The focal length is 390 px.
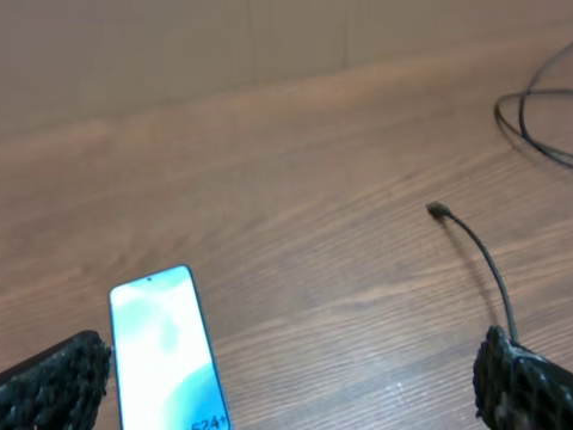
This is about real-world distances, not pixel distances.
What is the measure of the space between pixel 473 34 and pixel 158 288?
642 millimetres

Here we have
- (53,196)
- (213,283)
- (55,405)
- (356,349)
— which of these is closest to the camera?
(55,405)

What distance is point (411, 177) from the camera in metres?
0.441

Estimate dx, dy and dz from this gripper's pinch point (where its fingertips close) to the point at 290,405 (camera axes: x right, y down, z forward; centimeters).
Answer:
(0.1, 10.9, 19.5)

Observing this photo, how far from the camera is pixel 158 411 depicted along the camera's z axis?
0.285 metres

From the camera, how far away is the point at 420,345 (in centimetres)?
31.4

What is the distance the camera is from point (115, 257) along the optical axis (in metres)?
0.389

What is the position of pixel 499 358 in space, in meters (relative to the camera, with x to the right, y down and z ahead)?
(0.049, 0.033, 0.087)

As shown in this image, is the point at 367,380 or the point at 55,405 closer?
the point at 55,405

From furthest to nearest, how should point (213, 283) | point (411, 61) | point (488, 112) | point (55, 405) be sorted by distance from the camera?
point (411, 61) > point (488, 112) > point (213, 283) > point (55, 405)

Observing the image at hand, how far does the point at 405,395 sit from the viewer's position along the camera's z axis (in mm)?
291

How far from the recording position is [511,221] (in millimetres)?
393

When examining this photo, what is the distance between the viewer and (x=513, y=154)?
45.9 cm

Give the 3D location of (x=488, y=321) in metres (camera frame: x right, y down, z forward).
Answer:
(0.173, 0.092, 0.325)

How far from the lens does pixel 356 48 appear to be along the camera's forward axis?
1.959ft

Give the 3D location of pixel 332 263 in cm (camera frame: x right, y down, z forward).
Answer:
(4.4, 4.6, 37.1)

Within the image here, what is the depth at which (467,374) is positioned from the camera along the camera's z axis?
29.7cm

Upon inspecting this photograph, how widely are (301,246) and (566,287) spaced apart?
0.808ft

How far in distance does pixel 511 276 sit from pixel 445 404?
140mm

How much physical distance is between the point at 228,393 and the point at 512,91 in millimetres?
546

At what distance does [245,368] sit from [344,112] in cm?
36.0

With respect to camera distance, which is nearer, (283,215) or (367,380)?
(367,380)

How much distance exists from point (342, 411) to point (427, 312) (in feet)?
0.370

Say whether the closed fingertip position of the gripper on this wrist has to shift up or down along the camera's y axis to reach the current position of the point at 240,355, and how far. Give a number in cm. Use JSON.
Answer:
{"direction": "down", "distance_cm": 8.1}

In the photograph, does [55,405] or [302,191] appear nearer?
[55,405]

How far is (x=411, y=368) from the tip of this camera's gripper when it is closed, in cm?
24.6

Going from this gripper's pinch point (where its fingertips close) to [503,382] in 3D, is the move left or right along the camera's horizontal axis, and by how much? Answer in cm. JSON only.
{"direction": "right", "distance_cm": 4.7}
